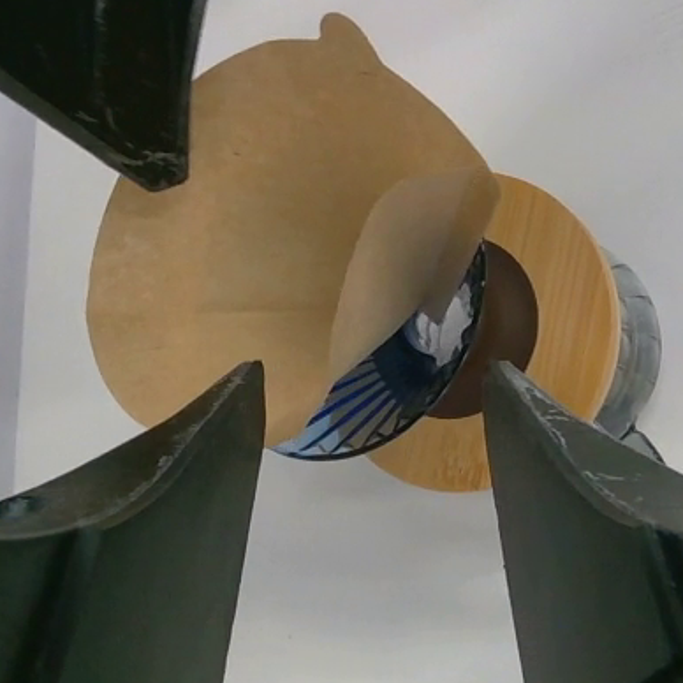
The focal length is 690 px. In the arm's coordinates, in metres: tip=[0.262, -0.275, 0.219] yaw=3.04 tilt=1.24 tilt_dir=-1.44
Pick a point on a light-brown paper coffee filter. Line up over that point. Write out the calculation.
Light-brown paper coffee filter: pixel (220, 280)
Where the gripper would land: (628, 437)
Offset right in the picture ~ -0.048 m
Offset up in the picture ~ 0.030 m
Picture right, in the arm's axes = (cos(yaw), sin(yaw)) = (cos(3.04), sin(3.04)) = (-0.995, 0.101)
Picture up, in the arm's axes = (-sin(yaw), cos(yaw)) = (-0.101, -0.995)
Move = offset right * picture right + offset up * picture up = -0.048 * (-0.995, 0.101) + 0.030 * (-0.101, -0.995) = (0.045, -0.035) m
Target = tip + move = (0.262, -0.275) + (0.045, -0.035) = (0.307, -0.310) m
Distance to move = sqrt(0.045**2 + (-0.035)**2) = 0.057 m
Already lined up (within 0.02 m)? 0.057 >= 0.02, so no
